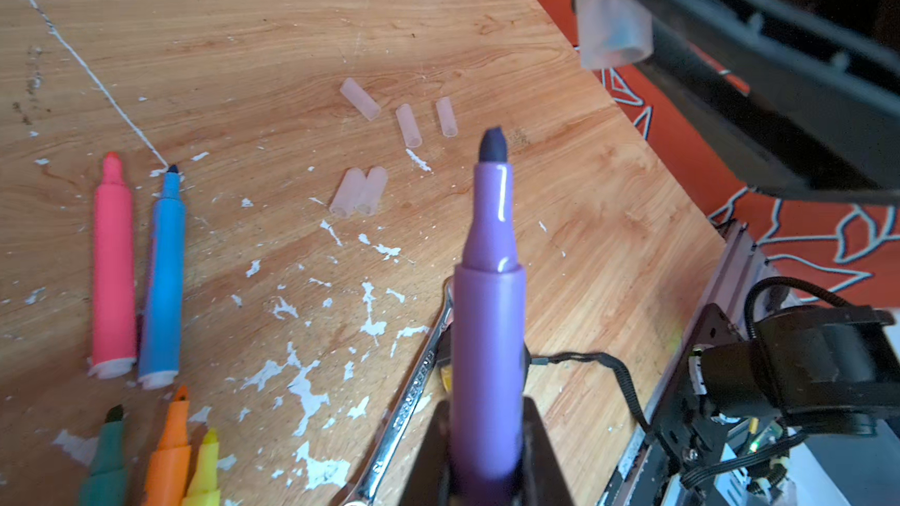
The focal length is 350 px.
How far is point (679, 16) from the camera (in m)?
0.07
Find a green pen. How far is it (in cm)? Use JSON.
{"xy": [103, 489], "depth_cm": 15.3}
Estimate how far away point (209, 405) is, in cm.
18.9
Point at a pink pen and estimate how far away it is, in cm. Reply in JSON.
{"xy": [114, 313], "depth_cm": 17.9}
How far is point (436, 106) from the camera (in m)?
0.36
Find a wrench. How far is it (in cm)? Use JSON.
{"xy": [360, 500], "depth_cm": 19.4}
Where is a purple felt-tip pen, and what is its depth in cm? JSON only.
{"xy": [488, 326], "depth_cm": 6.8}
